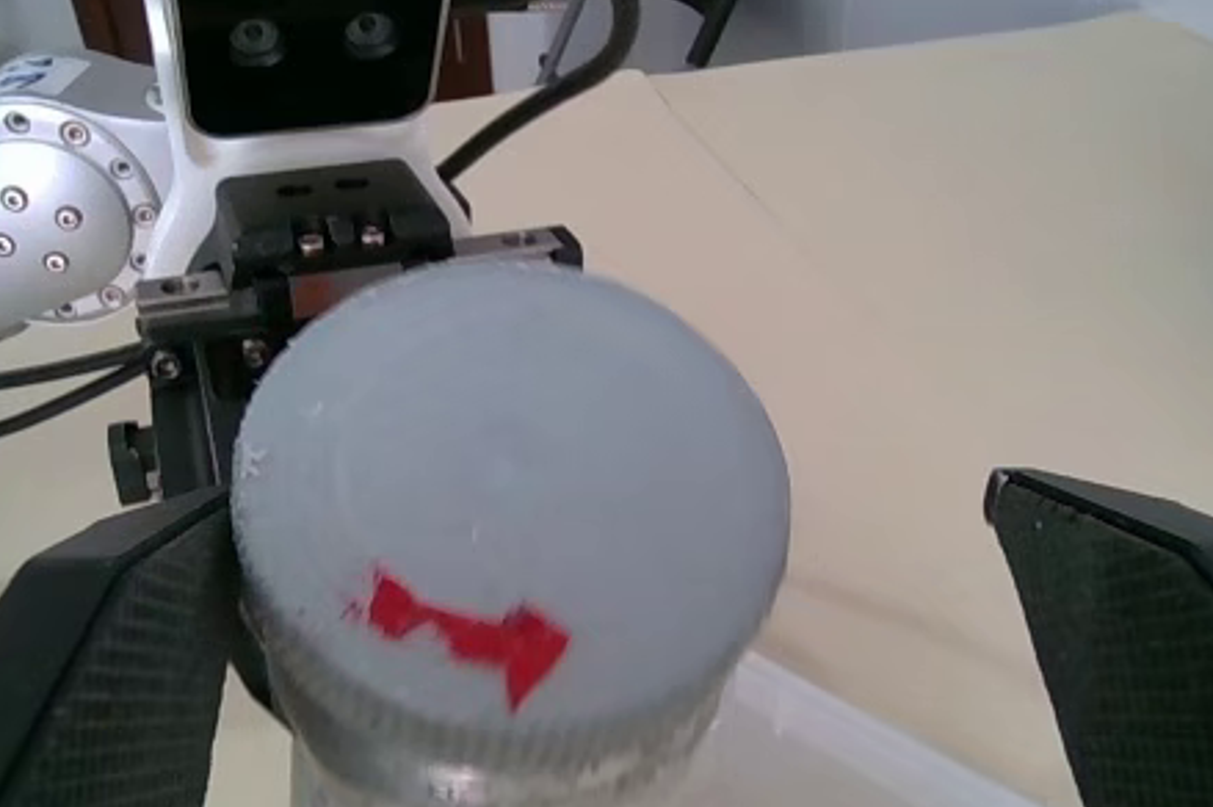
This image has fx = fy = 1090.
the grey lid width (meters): 0.046
